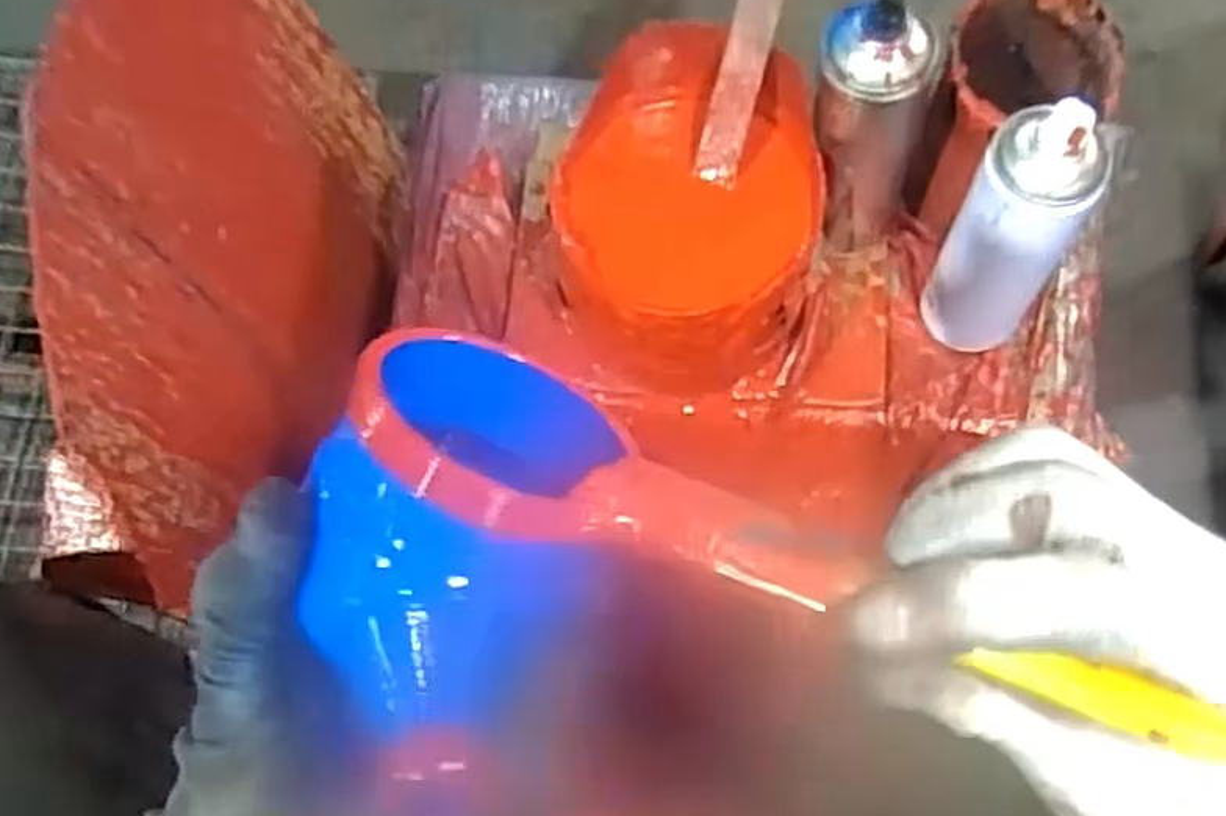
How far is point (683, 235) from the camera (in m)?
0.59
